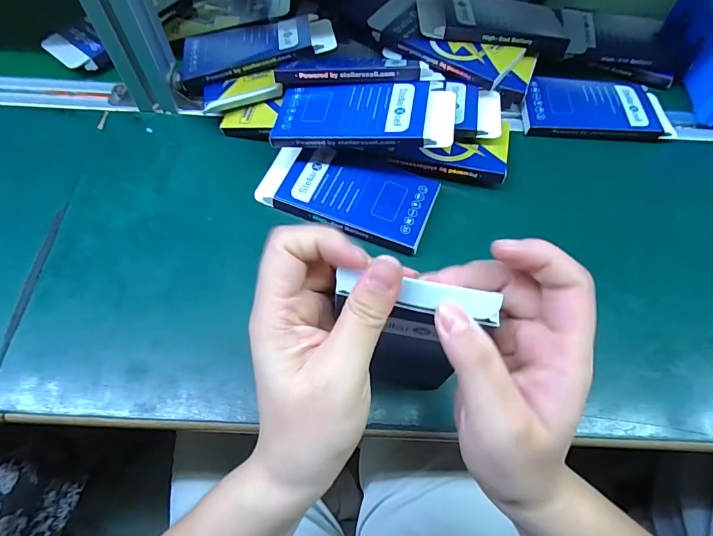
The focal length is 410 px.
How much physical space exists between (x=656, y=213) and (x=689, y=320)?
10.8 cm

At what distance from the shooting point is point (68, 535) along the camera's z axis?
0.585 metres

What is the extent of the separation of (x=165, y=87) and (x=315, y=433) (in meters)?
0.375

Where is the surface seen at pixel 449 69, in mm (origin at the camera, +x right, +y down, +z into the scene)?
(95, -201, 417)

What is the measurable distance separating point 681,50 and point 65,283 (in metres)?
0.687

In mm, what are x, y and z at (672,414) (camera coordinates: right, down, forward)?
(235, 109, 305)

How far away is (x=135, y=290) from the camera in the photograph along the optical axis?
0.335m

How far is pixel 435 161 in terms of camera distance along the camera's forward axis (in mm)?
391

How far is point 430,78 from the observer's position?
371mm

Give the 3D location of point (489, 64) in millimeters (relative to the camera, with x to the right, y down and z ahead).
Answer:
(134, -205, 413)

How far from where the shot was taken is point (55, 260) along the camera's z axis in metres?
0.343

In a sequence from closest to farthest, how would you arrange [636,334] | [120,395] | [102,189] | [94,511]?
[120,395]
[636,334]
[102,189]
[94,511]

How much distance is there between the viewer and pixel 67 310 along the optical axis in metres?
0.324

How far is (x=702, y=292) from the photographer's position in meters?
0.355

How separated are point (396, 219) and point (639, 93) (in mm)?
316

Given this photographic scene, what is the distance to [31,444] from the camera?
52.3 centimetres

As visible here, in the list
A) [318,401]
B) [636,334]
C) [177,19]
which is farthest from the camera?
[177,19]

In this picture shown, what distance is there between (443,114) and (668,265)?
24.0 centimetres

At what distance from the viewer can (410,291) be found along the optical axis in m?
0.190

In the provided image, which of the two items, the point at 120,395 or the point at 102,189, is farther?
the point at 102,189

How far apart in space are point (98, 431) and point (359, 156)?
57.2 cm

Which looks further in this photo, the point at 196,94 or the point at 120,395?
the point at 196,94
